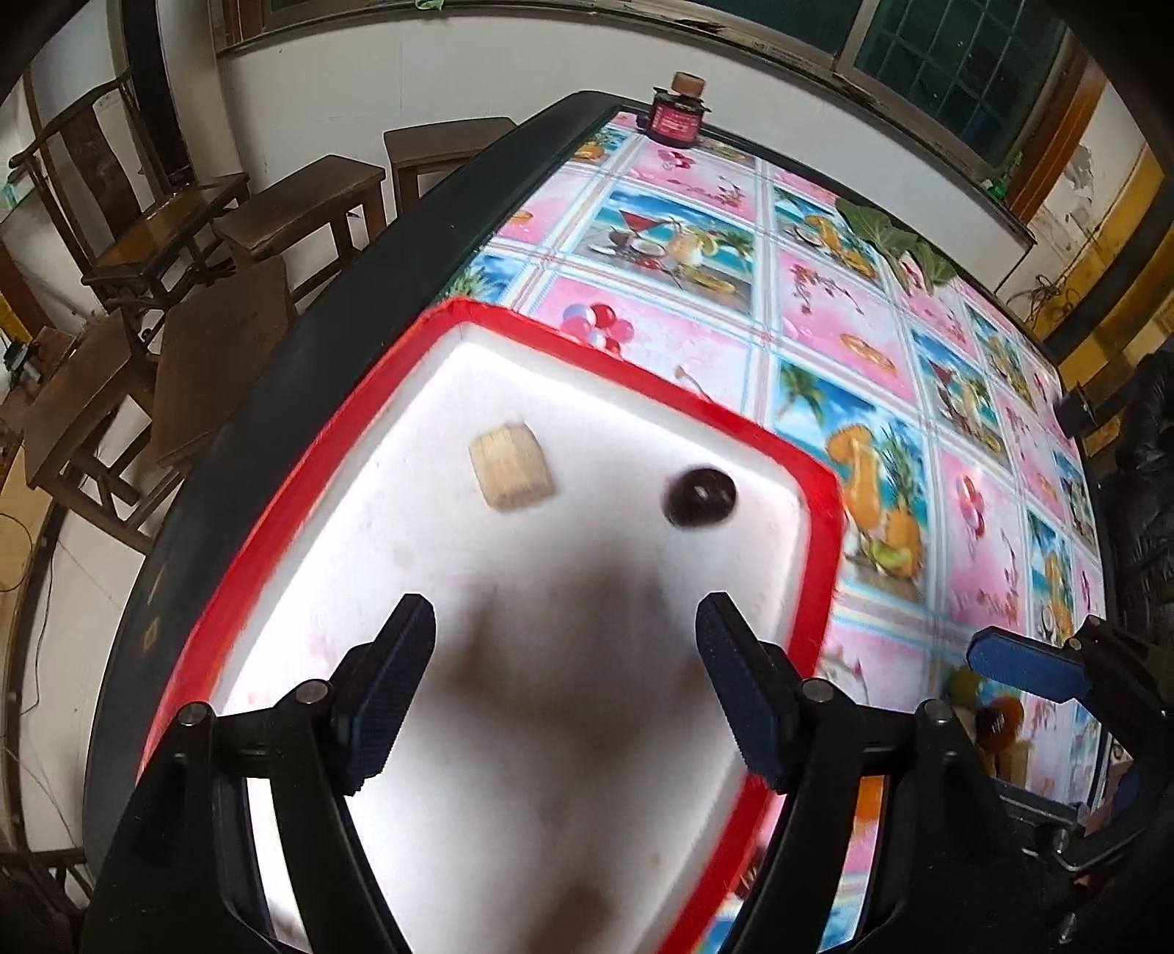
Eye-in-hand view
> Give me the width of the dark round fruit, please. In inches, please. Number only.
1.2
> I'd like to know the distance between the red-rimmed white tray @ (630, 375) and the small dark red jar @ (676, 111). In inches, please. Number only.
15.2
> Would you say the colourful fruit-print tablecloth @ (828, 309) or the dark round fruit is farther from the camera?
colourful fruit-print tablecloth
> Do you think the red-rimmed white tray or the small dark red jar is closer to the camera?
red-rimmed white tray
